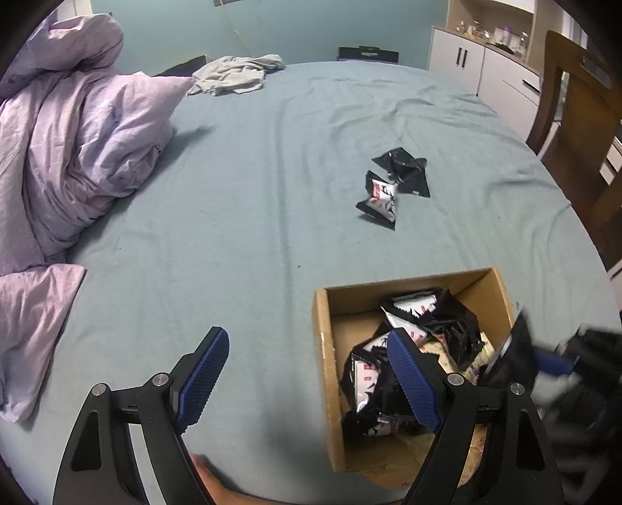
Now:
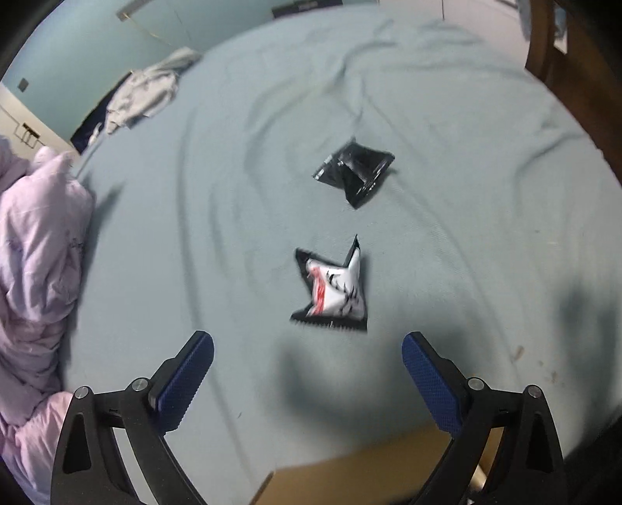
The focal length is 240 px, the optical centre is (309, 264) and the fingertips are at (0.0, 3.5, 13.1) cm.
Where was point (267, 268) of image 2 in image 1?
[338, 188]
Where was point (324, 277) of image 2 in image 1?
[379, 186]
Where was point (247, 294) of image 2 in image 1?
[323, 198]
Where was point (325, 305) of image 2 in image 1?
[380, 197]
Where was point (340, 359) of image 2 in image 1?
[378, 241]
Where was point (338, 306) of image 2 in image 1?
[386, 200]
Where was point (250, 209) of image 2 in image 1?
[331, 160]
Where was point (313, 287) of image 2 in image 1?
[373, 189]
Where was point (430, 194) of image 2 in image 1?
[435, 182]
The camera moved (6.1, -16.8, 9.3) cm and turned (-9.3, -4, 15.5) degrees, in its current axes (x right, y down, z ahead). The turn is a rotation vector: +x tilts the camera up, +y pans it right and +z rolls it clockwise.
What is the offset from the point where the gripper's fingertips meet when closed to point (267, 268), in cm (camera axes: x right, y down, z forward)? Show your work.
Same point in image 1: (338, 188)
Lens distortion: small
With the camera's turn undone = (338, 188) rotated by (9.3, 4, -15.5) degrees = (329, 134)
Disparity in y = 134 − 268 = -134 px
Pixels from centre = 134 − 264 = -130 px
Depth = (focal length × move down − pixels from centre × move ahead) ÷ disparity = (240 × (-16.8) − (-130) × 9.3) ÷ (-134) = (-4032 − (-1209)) ÷ (-134) = -2823 ÷ (-134) = 21.1 cm
Right of the camera = (x − centre x) × depth ÷ focal length = (267 − 309) × 21.1 ÷ 240 = -3.7 cm
Down from the camera = (y − centre y) × depth ÷ focal length = (268 − 264) × 21.1 ÷ 240 = 0.4 cm
From the fingertips = (right, down, depth) − fingertips = (-3.7, 0.4, 21.1) − (0.0, 3.5, 13.1) = (-3.7, -3.1, 8.0) cm
Between the fingers? no
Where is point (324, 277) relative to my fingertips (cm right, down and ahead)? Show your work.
Same point in image 1: (379, 186)
Lens distortion: too large to triangulate
Estimated depth ≈ 15.5 cm
Right of the camera = (x − centre x) × depth ÷ focal length = (324 − 309) × 15.5 ÷ 240 = 1.0 cm
Down from the camera = (y − centre y) × depth ÷ focal length = (277 − 264) × 15.5 ÷ 240 = 0.8 cm
From the fingertips = (right, down, depth) − fingertips = (1.0, 0.8, 15.5) − (0.0, 3.5, 13.1) = (1.0, -2.7, 2.4) cm
Between the fingers? no
